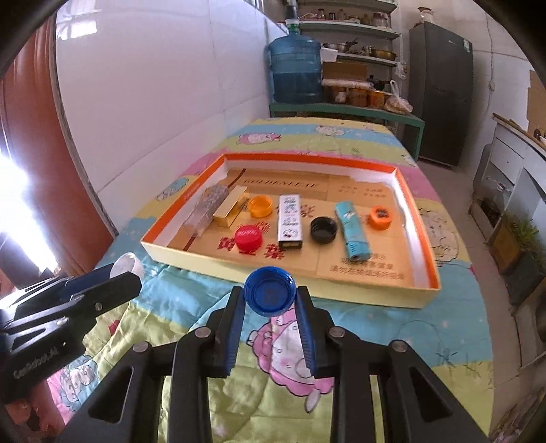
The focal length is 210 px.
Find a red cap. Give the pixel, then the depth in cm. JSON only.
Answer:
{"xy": [248, 237], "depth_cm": 21.8}

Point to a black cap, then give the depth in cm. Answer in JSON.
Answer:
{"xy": [323, 231], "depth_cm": 21.8}

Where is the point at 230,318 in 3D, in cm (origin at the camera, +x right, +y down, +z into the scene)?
(-1.8, 3.7, 8.9)

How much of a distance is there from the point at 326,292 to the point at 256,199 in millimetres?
149

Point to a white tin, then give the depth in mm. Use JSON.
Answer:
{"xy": [289, 222], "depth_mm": 228}

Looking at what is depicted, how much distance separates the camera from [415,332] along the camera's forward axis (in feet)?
0.449

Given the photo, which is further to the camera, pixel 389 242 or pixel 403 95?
pixel 403 95

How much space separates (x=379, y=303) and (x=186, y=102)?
1.627ft

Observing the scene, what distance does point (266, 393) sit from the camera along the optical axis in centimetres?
12.1

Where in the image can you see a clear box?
[204, 211]

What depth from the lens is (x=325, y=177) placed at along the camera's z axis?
1.051 ft

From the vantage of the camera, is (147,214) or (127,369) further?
(147,214)

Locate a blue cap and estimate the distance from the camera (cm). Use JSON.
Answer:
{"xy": [269, 290], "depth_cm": 12.7}

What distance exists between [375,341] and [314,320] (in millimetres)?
95

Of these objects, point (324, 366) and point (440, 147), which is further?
point (440, 147)

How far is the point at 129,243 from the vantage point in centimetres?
24.7

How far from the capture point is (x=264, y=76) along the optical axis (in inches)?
30.81

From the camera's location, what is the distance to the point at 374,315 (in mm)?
155

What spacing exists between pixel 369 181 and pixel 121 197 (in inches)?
15.64

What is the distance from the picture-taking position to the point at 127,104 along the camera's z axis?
0.735 ft

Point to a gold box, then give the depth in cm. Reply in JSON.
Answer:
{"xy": [230, 208], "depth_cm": 24.5}

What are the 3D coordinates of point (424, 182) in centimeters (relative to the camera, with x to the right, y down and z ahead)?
(29.1, -10.6, 30.9)

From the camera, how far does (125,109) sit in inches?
8.86
